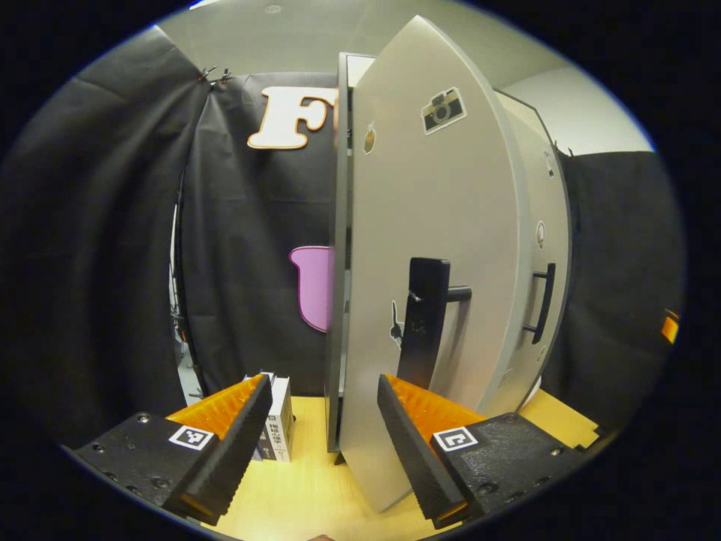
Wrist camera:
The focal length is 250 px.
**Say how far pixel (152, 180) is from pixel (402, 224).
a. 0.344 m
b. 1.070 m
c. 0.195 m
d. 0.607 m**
d

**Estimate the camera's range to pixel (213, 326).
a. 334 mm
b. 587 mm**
b

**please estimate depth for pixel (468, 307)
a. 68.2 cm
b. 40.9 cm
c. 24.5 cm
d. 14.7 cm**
d

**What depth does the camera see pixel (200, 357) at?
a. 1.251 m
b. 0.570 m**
b

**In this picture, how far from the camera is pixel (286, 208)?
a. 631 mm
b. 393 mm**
a

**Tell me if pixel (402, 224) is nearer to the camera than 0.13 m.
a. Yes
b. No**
b

